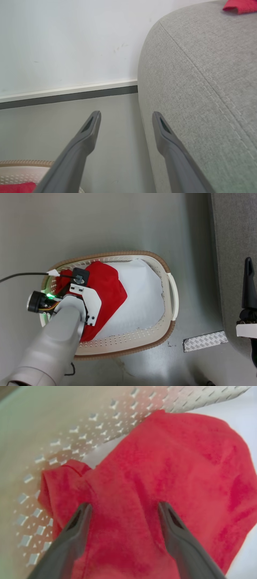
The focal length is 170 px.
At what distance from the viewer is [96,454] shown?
0.141 meters

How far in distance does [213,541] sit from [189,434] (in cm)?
9.3

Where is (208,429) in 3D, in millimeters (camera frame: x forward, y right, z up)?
(143, 67, 44)

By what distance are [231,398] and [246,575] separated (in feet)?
0.571

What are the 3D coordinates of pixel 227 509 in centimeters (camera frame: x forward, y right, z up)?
(14.5, 8.5, -2.3)

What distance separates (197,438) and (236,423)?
1.96 inches

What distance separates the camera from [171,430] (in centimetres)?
13.7

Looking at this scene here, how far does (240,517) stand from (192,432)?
0.084 metres

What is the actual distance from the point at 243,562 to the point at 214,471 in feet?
0.338

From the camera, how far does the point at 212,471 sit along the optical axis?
139 millimetres

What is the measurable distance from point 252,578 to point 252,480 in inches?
4.03

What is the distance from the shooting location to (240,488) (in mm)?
144

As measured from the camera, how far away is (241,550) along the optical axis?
161mm

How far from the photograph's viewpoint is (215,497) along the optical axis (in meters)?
0.140

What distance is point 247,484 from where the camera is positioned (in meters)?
0.143

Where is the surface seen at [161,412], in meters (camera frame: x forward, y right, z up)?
(0.139, 0.026, 0.056)

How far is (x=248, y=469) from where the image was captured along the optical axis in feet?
0.472

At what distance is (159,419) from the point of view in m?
0.138
